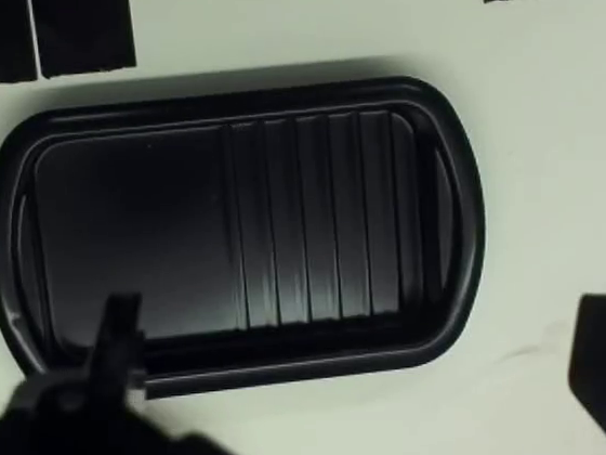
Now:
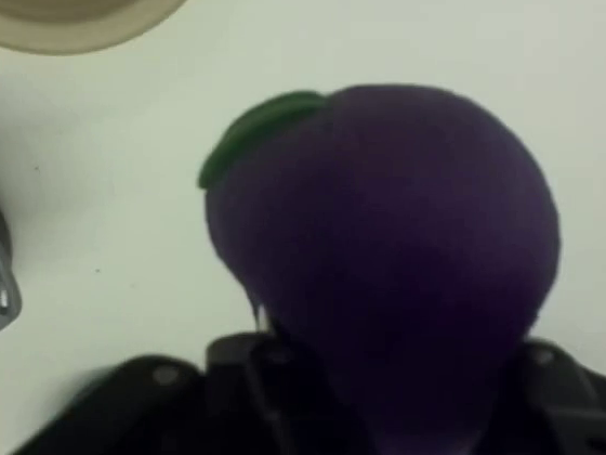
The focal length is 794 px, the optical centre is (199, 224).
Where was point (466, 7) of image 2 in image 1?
out of view
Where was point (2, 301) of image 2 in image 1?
out of view
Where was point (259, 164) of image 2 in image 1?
moved
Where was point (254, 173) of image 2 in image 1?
moved
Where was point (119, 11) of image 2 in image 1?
out of view
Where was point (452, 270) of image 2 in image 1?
moved
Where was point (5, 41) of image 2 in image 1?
out of view
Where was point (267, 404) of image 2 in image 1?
on the gripper
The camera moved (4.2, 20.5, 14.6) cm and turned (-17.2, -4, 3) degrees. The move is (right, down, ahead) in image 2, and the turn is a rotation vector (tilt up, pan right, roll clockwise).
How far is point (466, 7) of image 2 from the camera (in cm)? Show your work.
In image 1: out of view, so can't triangulate
Estimated depth ≈ 38.0 cm
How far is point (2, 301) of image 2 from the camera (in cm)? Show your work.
In image 1: out of view, so can't triangulate
Estimated depth ≈ 34.9 cm
